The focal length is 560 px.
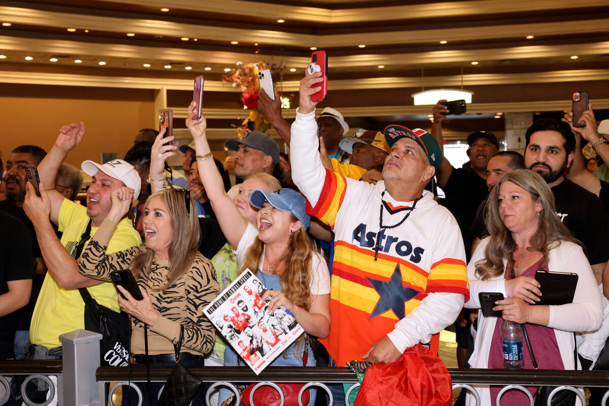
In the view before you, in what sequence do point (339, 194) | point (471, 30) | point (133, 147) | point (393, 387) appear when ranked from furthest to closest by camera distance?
point (471, 30), point (133, 147), point (339, 194), point (393, 387)

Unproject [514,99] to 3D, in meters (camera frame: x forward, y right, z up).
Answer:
(8.87, 3.32, 1.64)

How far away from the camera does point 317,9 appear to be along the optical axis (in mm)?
7871

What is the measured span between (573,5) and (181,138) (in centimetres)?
563

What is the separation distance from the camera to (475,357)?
90.1 inches

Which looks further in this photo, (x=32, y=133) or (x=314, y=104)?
(x=32, y=133)

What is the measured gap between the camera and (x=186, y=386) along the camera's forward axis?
183 centimetres

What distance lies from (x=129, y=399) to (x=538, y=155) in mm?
2200

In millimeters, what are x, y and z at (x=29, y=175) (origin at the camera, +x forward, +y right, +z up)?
(2391, -1173, 118)

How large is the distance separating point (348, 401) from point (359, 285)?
0.42 meters

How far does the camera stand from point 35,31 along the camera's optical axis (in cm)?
722

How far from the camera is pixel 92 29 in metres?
7.09

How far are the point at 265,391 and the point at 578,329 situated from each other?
119 centimetres

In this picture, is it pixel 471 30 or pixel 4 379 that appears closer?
pixel 4 379

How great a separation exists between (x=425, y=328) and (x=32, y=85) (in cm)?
812

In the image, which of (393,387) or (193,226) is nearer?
(393,387)

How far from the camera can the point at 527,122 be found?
349 inches

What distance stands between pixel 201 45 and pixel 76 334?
6.78 meters

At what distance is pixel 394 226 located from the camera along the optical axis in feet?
7.00

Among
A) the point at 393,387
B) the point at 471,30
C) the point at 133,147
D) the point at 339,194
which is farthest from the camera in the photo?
the point at 471,30

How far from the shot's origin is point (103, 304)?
8.52 ft

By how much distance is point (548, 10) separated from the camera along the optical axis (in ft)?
24.4

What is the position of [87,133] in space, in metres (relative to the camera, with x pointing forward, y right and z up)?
(8.70, -3.36, 1.07)
